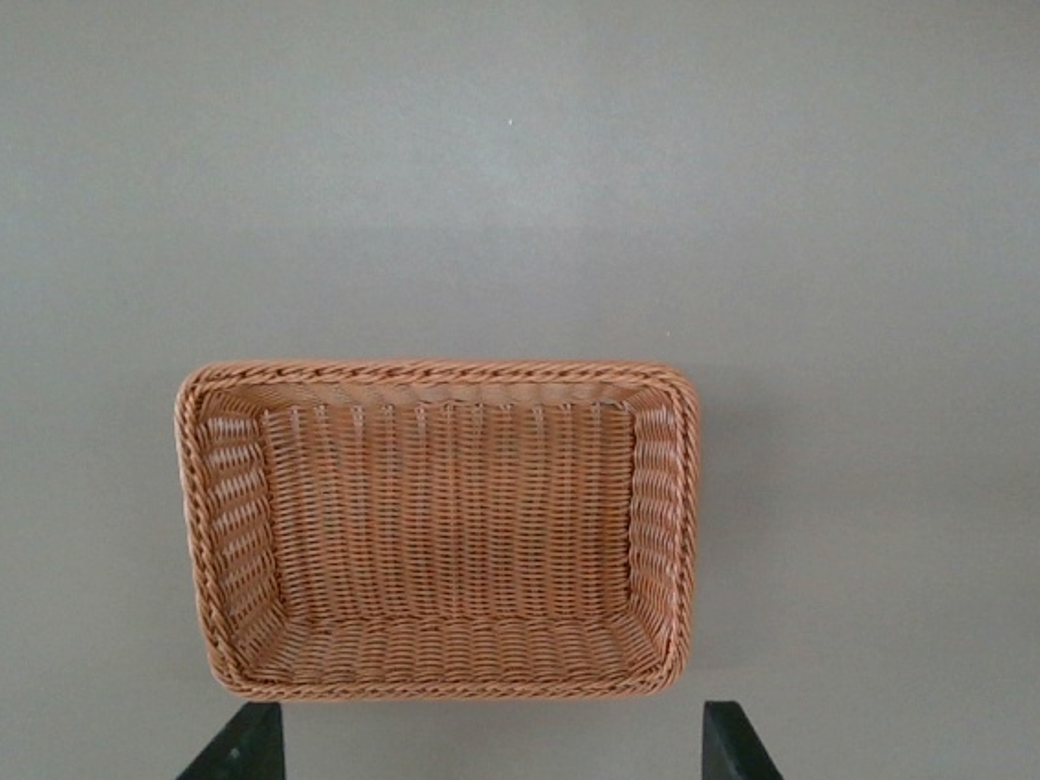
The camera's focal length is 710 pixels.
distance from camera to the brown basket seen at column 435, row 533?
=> From where the picture was taken, the brown basket seen at column 435, row 533 is about 54.2 centimeters away.
